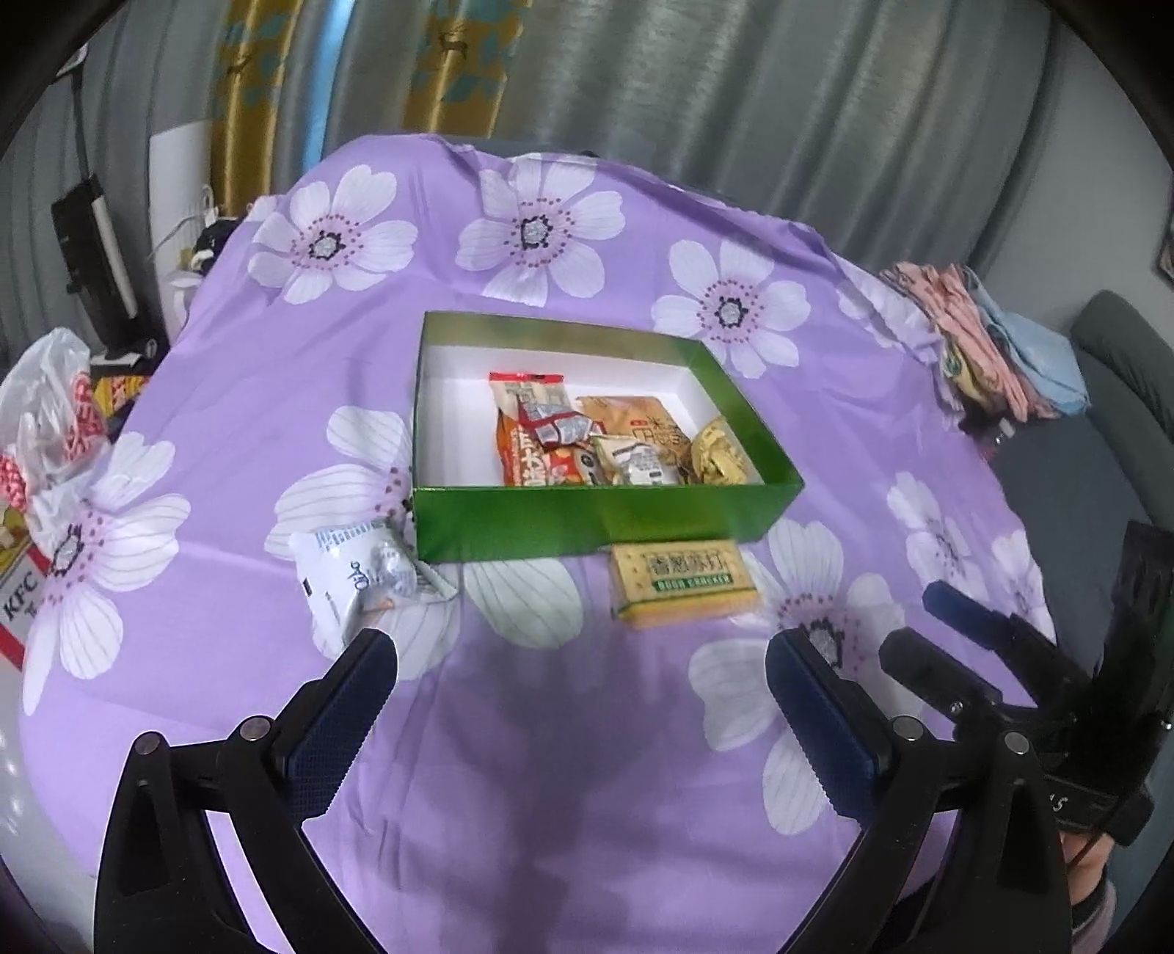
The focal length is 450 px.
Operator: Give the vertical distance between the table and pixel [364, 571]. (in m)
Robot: 0.035
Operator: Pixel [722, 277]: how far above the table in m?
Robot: 0.077
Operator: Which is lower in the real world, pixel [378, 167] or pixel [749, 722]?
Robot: pixel [749, 722]
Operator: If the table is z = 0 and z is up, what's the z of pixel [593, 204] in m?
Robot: 0.121
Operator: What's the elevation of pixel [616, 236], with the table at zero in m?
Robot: 0.087
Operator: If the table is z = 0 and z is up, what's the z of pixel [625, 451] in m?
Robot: 0.045
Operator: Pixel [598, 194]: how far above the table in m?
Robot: 0.135
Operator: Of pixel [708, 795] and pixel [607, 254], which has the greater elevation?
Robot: pixel [607, 254]
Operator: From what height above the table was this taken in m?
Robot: 0.238
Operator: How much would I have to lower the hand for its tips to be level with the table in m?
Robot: 0.121
